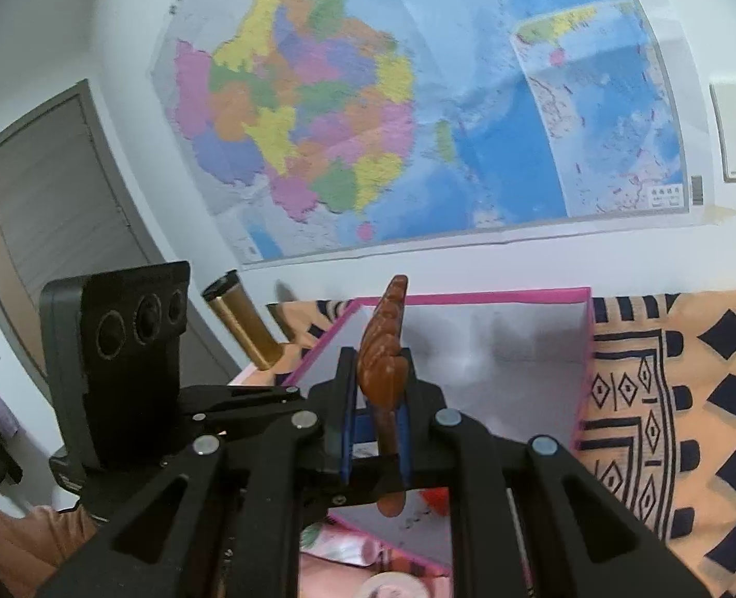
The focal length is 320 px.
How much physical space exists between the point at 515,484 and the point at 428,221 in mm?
337

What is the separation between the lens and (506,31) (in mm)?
179

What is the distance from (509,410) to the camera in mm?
293

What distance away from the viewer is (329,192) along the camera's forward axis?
0.44m

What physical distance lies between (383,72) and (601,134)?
0.23 m

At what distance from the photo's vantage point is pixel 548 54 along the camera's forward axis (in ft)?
0.56

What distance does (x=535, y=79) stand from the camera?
195 millimetres

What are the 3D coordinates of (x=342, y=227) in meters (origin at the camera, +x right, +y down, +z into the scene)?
(-0.039, -0.108, 0.473)

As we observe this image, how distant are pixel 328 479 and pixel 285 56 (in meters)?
0.45

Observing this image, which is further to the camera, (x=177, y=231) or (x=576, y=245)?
(x=177, y=231)

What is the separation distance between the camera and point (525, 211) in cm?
28.5

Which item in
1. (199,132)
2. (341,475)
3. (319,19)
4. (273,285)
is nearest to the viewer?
(341,475)

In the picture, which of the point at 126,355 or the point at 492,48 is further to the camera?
the point at 492,48

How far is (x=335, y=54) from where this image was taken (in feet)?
0.93

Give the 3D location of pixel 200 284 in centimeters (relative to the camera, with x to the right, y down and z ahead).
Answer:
(-74.4, -5.6, 127.9)

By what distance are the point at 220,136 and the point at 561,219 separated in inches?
23.28

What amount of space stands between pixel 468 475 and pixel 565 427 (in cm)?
25.7

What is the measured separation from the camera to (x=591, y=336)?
202mm

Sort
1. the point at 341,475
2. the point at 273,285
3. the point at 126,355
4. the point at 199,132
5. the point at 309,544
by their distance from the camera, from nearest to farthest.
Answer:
1. the point at 341,475
2. the point at 126,355
3. the point at 309,544
4. the point at 199,132
5. the point at 273,285

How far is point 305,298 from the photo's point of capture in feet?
2.27

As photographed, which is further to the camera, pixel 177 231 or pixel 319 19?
pixel 177 231

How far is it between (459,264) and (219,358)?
1.46 m

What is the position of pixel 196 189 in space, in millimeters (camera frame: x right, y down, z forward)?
(-464, -284, 729)
